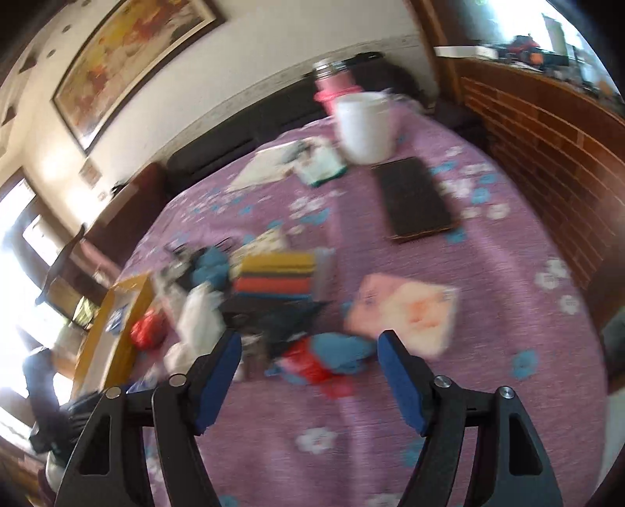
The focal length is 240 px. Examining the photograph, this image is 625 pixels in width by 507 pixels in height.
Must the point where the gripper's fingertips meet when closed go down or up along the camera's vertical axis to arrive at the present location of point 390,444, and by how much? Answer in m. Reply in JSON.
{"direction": "down", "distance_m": 0.084}

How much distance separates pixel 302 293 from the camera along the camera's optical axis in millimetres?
230

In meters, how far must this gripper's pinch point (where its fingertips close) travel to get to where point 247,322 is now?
0.089

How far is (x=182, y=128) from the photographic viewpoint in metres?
1.484

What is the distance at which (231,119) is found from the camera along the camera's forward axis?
133.9 centimetres

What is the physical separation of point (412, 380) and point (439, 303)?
102mm

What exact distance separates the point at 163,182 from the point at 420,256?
2060 millimetres

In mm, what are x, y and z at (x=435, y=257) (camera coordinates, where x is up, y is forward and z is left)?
(11, 205, -120)

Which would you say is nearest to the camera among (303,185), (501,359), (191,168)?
(501,359)

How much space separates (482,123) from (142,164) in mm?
2520

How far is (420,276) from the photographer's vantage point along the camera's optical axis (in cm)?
20.1

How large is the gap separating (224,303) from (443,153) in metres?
0.330

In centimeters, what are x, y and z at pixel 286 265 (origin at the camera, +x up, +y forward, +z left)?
(0.3, 24.4, 2.2)

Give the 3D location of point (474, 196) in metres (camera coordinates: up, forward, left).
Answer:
(0.080, 0.208, -0.181)

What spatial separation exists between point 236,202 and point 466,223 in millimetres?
421

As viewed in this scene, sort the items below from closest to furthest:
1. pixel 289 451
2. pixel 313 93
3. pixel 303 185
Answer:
pixel 289 451, pixel 303 185, pixel 313 93

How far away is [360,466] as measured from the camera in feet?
0.401

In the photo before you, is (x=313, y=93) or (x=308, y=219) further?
(x=313, y=93)

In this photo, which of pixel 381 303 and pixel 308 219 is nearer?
pixel 381 303

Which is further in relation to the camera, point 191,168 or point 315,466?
point 191,168

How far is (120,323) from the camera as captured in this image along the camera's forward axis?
351 millimetres

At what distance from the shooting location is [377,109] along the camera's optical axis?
27.5 centimetres

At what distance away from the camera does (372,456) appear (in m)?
0.124

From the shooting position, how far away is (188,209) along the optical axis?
0.628 m

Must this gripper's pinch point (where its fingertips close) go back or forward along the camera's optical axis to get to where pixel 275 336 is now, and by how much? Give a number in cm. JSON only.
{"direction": "forward", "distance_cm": 4.2}

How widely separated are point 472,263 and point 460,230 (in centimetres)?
4.4

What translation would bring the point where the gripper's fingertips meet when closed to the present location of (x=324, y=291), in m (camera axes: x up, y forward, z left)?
(0.014, 0.107, -0.014)
